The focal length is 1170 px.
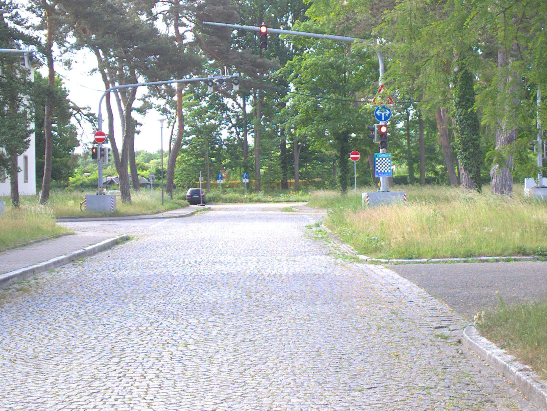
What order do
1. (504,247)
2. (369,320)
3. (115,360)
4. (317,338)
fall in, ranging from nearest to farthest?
(115,360) < (317,338) < (369,320) < (504,247)

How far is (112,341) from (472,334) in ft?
12.1

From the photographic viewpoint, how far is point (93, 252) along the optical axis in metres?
26.6

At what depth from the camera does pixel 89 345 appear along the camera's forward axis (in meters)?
11.2

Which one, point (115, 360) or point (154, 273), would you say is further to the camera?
point (154, 273)

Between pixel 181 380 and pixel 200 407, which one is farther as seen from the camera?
pixel 181 380

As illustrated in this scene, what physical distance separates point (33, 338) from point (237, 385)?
146 inches

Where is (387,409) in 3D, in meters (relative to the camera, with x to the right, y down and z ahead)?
(0.77, 1.37, 7.92)

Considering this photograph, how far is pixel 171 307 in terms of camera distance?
1442cm

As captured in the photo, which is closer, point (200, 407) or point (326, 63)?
point (200, 407)

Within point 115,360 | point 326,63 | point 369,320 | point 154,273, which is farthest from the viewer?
point 326,63

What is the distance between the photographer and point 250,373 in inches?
371

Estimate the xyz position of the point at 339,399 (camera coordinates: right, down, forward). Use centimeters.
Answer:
(47, 138, 841)

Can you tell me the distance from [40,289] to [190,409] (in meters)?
9.92

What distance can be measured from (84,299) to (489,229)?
428 inches

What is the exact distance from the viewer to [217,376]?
922 cm

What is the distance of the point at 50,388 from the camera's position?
876 centimetres

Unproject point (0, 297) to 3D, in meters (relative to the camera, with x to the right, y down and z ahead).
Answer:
(-3.86, 1.30, 16.55)

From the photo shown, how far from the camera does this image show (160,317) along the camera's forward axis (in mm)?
13307

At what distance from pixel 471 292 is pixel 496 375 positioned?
6.48 meters

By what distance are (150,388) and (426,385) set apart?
2121 mm

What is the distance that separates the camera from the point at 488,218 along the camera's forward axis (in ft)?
84.8

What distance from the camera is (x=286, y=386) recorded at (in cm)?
890
